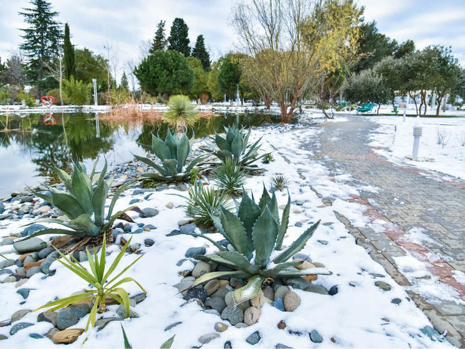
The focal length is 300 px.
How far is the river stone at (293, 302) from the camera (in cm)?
194.6
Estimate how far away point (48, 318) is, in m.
1.812
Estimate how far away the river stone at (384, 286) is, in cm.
213.0
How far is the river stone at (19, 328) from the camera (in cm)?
172.3
